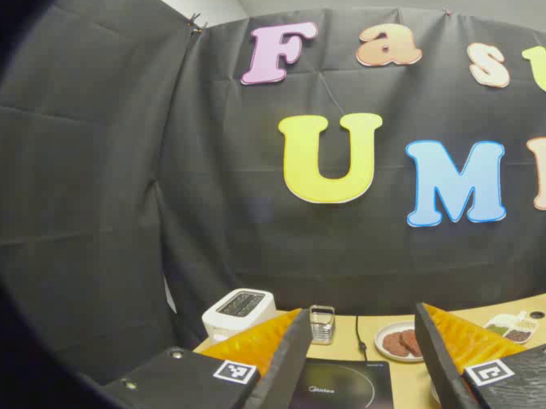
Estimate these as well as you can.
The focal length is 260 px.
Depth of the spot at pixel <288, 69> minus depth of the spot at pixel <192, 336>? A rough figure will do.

-21 cm

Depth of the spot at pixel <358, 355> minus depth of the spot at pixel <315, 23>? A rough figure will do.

-25 cm

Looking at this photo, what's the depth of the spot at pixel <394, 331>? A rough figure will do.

65 cm

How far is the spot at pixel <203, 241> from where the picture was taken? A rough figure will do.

101 cm

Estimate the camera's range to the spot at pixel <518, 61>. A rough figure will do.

55 cm

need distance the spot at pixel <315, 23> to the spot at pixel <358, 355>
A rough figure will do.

138 cm

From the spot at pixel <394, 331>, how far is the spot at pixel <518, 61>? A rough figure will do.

135 cm

